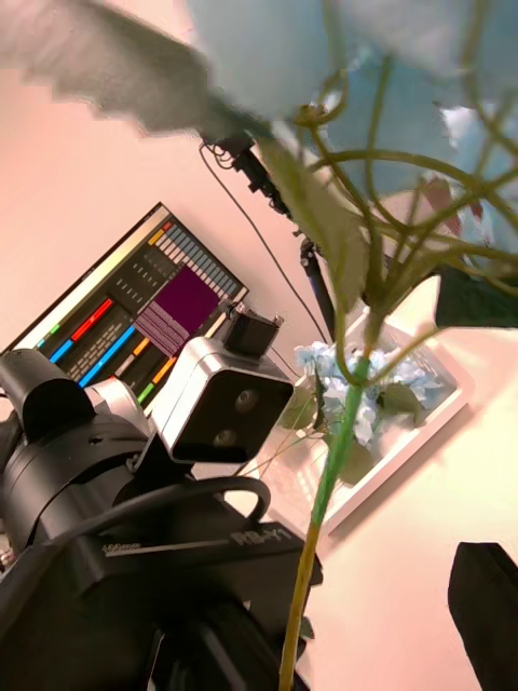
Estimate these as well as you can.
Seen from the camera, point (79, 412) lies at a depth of 24 cm.
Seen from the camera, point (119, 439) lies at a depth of 21 cm.
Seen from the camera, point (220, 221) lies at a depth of 224 cm.
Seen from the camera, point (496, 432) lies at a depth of 57 cm.
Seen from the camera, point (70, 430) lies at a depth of 22 cm.
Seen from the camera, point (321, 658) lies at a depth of 54 cm.
